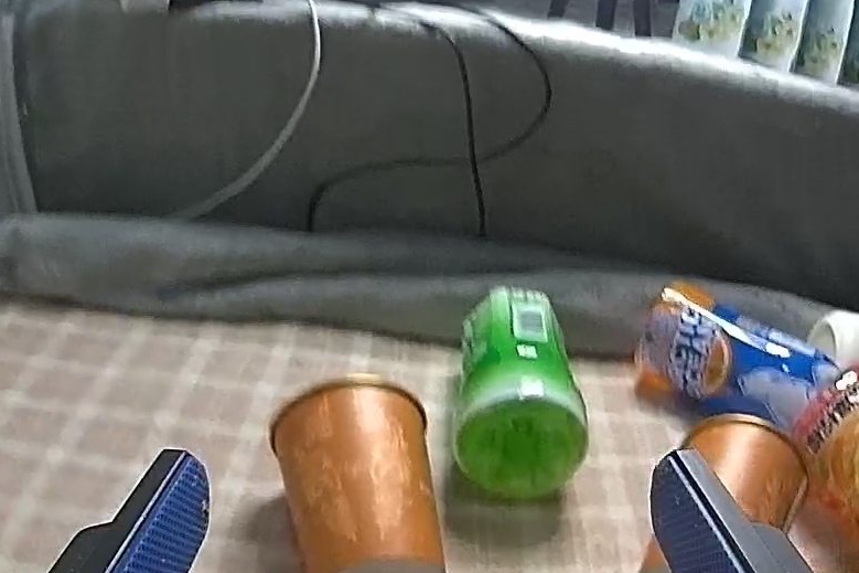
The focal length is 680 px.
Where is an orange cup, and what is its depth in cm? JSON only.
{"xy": [347, 441], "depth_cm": 26.5}
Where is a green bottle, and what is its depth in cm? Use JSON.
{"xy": [519, 406], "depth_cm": 30.4}
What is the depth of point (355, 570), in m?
0.23
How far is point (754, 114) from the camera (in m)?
0.43
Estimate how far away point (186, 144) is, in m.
0.44
